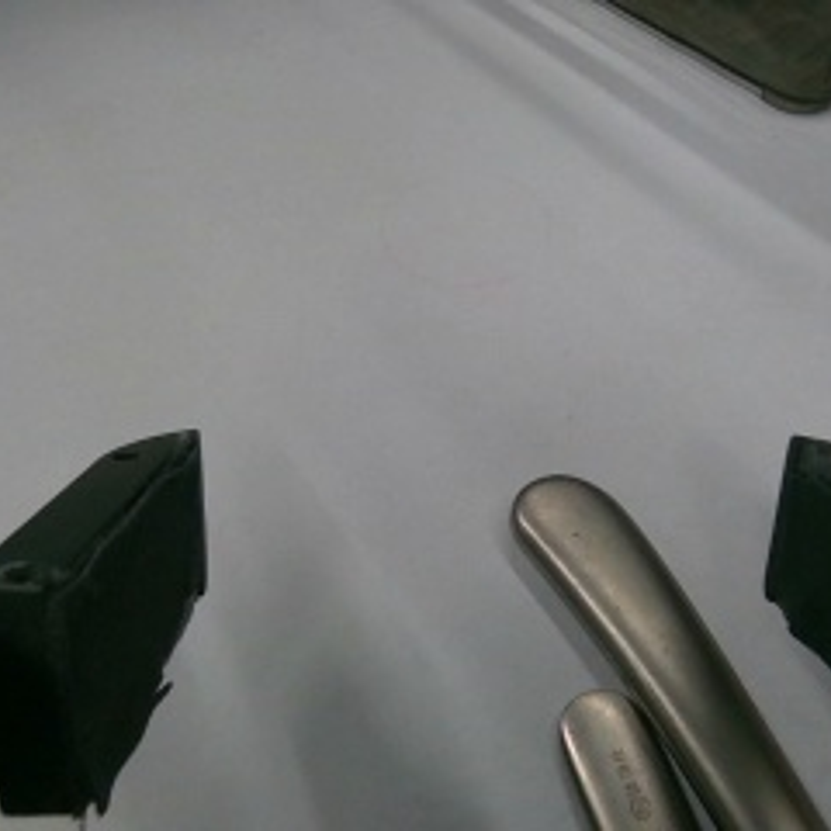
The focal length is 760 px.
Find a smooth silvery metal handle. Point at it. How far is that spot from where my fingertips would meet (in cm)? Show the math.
Where the fingertips would meet: at (471, 459), depth ≈ 11.2 cm
Smooth silvery metal handle: at (586, 545), depth ≈ 12.2 cm
Ahead = object depth - fingertip depth = 12.2 - 11.2 = 1.0 cm
Right of the fingertips ≈ 2.0 cm
Down from the fingertips ≈ 1.5 cm
Straight-line distance = √(ahead² + right² + down²) = √(1.0² + 2.0² + 1.5²) = 2.7 cm
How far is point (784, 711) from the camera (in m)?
0.109
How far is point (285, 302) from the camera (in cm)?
16.2
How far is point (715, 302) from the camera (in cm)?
15.6
